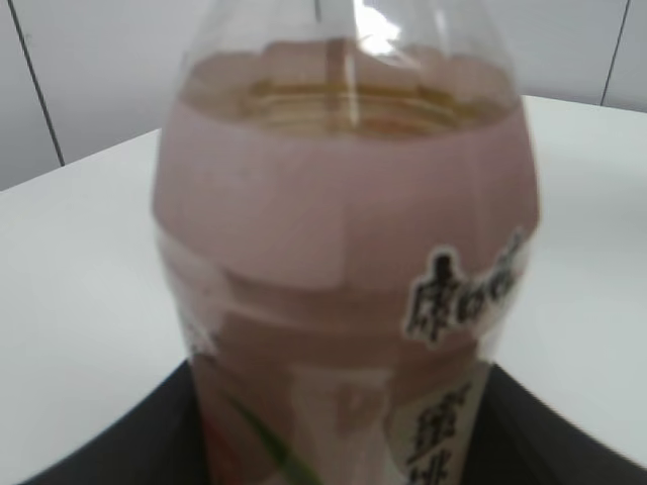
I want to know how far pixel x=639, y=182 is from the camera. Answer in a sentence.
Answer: The z-distance from the camera to pixel x=639, y=182 is 41.5 cm.
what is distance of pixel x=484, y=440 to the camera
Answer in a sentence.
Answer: Looking through the camera, pixel x=484, y=440 is about 9.0 cm away.
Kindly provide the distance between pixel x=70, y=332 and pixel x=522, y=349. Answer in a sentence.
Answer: Taking depth into account, pixel x=70, y=332 and pixel x=522, y=349 are 23.8 cm apart.
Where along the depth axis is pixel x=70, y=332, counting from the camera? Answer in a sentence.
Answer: Looking through the camera, pixel x=70, y=332 is about 26.5 cm away.
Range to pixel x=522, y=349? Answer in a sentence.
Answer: From the lens, pixel x=522, y=349 is about 26.3 cm away.
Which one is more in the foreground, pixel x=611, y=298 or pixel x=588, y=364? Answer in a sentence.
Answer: In this photo, of pixel x=611, y=298 and pixel x=588, y=364, the one closer to the camera is pixel x=588, y=364.
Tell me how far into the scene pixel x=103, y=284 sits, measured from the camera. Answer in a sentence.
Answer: Along the camera's viewing axis, pixel x=103, y=284 is 29.7 cm out.
